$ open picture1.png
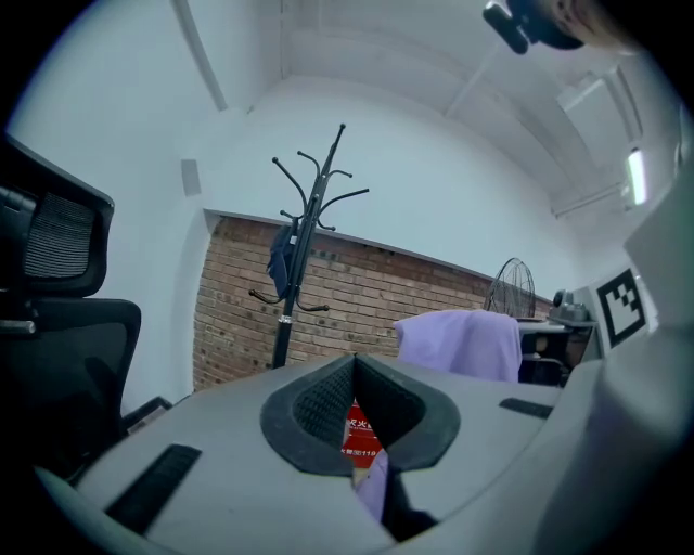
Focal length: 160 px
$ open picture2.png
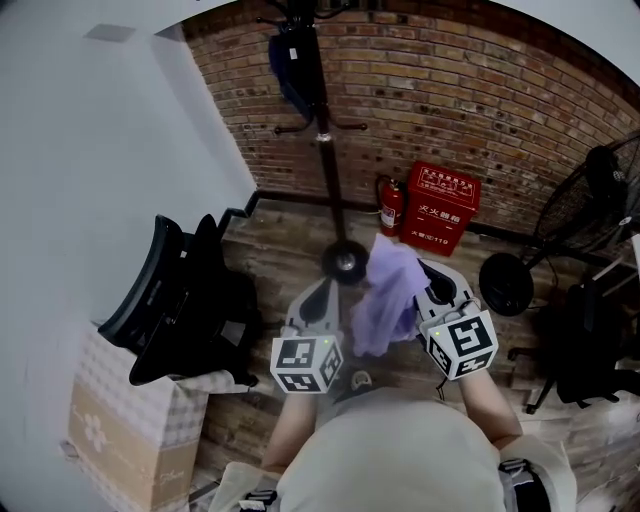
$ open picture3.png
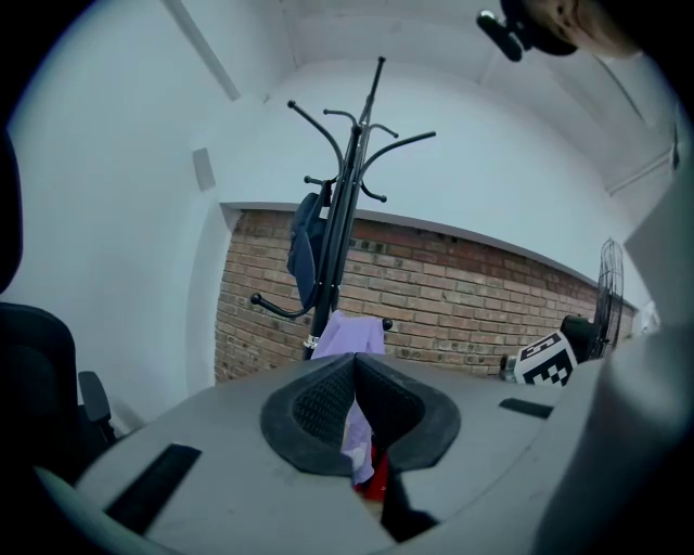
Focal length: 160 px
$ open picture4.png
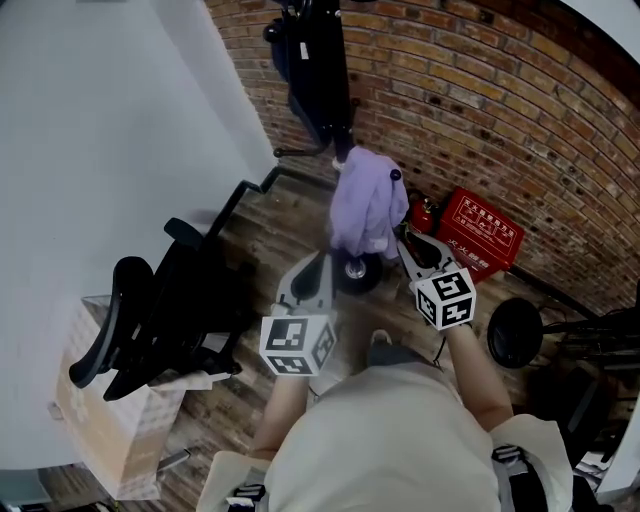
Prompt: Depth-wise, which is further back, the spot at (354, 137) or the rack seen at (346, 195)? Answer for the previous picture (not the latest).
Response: rack seen at (346, 195)

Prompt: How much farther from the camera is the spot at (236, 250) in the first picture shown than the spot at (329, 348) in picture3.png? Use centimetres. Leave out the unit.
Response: 65

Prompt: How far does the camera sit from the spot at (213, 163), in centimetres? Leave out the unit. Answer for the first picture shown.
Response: 76

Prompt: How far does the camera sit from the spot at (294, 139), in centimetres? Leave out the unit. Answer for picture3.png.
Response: 69

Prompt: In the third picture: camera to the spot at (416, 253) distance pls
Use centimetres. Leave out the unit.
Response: 73

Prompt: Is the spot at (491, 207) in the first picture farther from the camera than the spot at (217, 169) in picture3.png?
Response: yes

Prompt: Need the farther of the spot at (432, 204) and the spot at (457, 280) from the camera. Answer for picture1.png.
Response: spot at (457, 280)

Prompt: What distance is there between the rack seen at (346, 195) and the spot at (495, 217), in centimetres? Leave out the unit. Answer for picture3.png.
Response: 69

